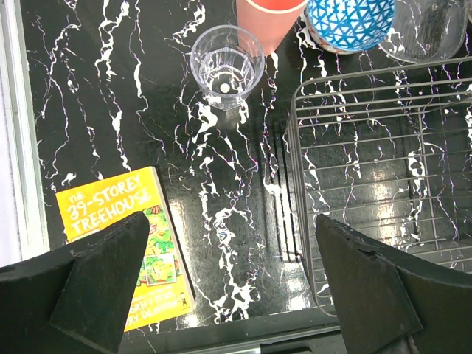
- Would you say the salmon-pink plastic cup at (268, 18) or the dish rack at (379, 139) is farther from the gripper's fingertips?
- the dish rack
- In the picture, is the salmon-pink plastic cup at (268, 18) further left or further right than the blue patterned bowl at (346, 26)?
- left
- Is 50 cm forward too far, in the sense that the gripper's fingertips would go past the blue patterned bowl at (346, 26)? (yes/no)
- yes
- If the dish rack at (379, 139) were slid to the blue patterned bowl at (346, 26), which way would it move in the image, down or up?
- up
